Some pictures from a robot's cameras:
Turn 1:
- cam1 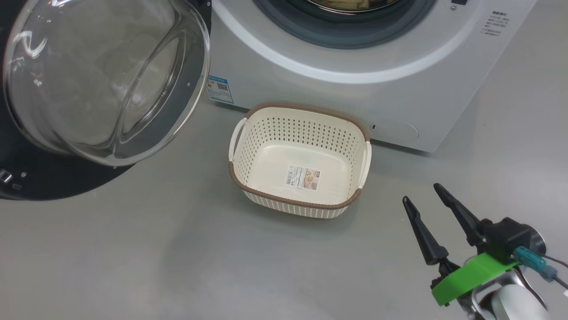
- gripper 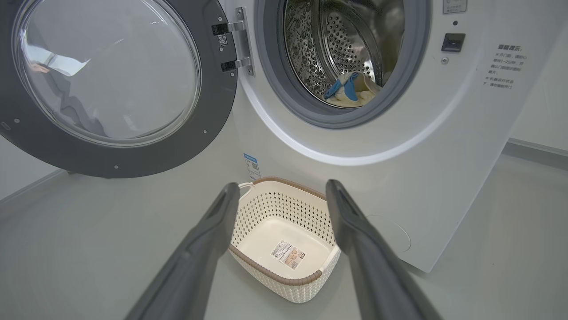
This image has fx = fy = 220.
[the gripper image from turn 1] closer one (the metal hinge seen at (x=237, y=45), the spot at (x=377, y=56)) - the metal hinge seen at (x=237, y=45)
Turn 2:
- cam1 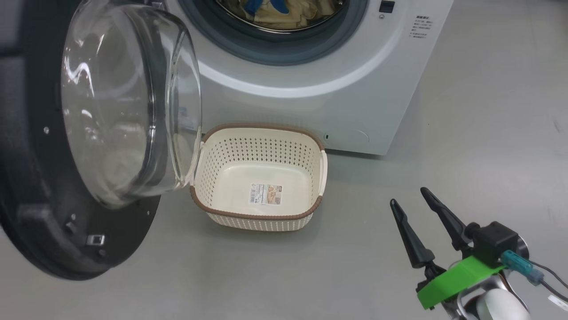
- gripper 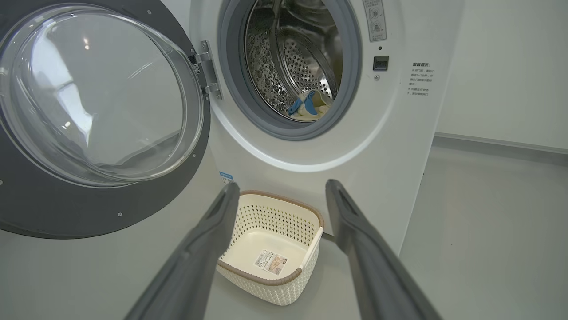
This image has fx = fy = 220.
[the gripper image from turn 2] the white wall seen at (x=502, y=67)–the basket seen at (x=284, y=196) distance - 83.8 cm
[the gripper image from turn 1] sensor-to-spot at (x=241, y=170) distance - 86.9 cm
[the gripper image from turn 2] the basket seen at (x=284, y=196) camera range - 61.1 cm
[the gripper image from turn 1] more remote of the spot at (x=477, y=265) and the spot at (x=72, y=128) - the spot at (x=477, y=265)
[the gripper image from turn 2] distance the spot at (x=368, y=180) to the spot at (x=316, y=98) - 27.0 cm
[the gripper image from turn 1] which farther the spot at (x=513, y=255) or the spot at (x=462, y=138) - the spot at (x=513, y=255)
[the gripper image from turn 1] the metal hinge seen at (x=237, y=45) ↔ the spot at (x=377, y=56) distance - 42.8 cm
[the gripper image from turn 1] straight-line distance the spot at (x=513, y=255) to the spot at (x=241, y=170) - 82.1 cm
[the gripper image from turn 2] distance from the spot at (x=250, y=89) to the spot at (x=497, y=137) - 93.3 cm
